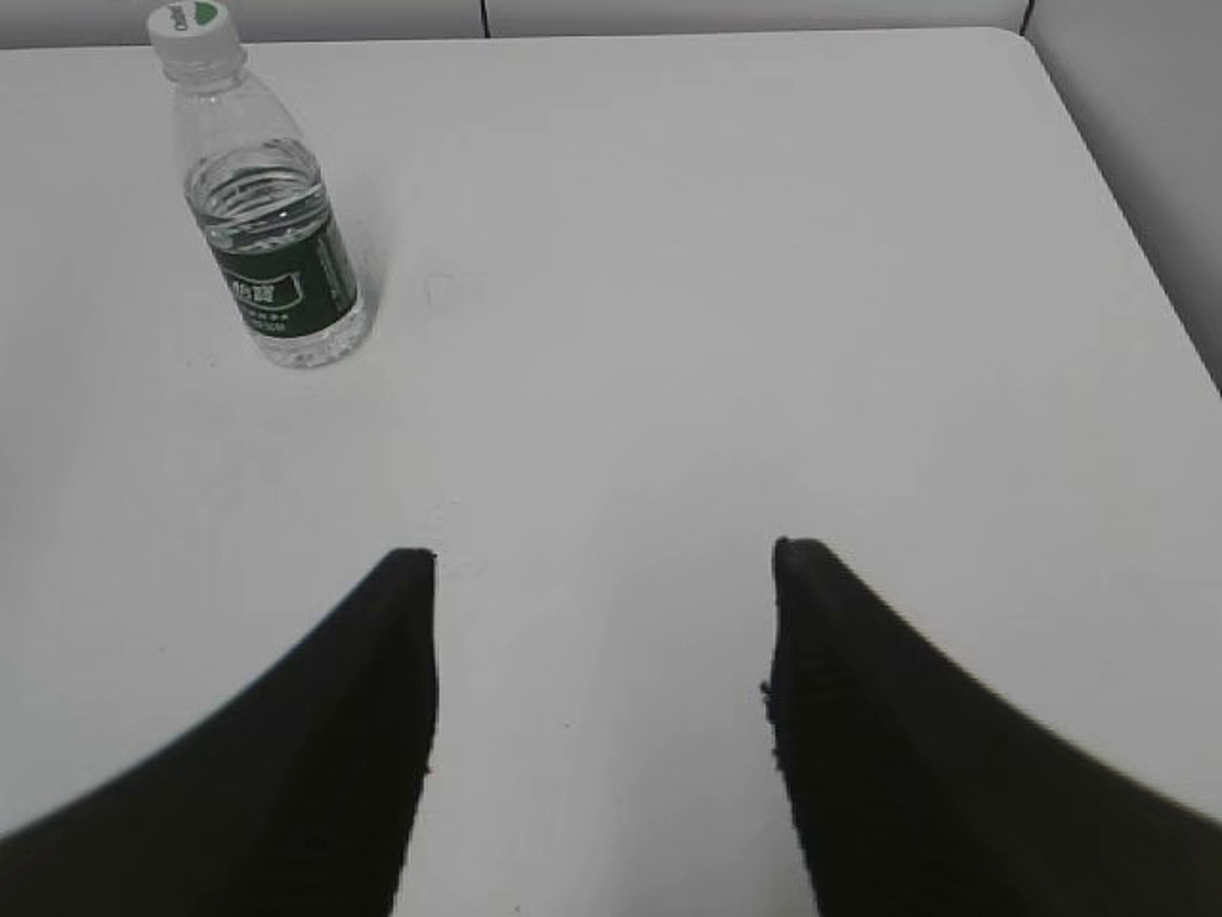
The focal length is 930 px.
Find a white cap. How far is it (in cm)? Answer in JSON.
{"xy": [193, 33], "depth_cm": 32.8}
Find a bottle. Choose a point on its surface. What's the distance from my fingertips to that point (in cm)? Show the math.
Where the fingertips would meet: at (606, 619), depth ≈ 12.1 cm
Bottle: at (252, 180), depth ≈ 36.5 cm
Ahead = object depth - fingertip depth = 36.5 - 12.1 = 24.4 cm
Right of the fingertips ≈ -13.9 cm
Down from the fingertips ≈ -11.9 cm
Distance = √(ahead² + right² + down²) = √(24.4² + (-13.9)² + (-11.9)²) = 30.5 cm
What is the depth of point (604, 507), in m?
0.42
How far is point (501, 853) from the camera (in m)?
0.33
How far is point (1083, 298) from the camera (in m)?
0.50
